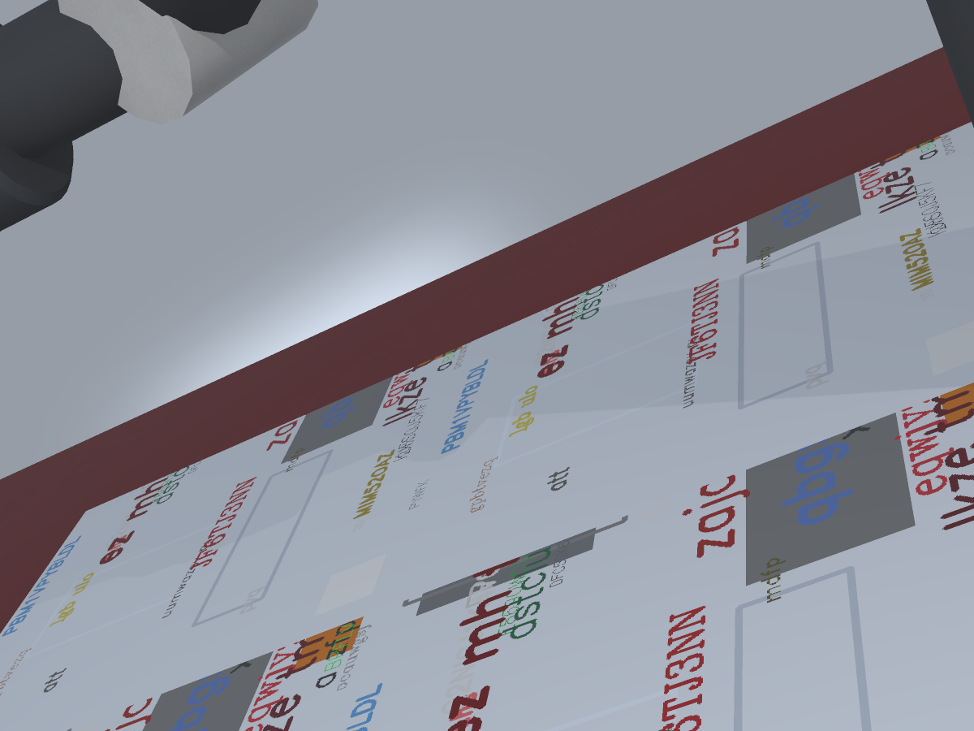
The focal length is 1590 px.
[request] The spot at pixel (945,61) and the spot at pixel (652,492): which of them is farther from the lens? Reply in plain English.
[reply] The more distant is the spot at pixel (945,61).
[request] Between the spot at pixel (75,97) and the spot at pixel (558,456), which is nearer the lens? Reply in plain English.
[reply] The closer one is the spot at pixel (75,97).
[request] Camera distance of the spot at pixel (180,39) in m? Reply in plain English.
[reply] About 0.443 m from the camera.
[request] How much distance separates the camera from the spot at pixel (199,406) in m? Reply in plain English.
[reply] Its depth is about 4.891 m.
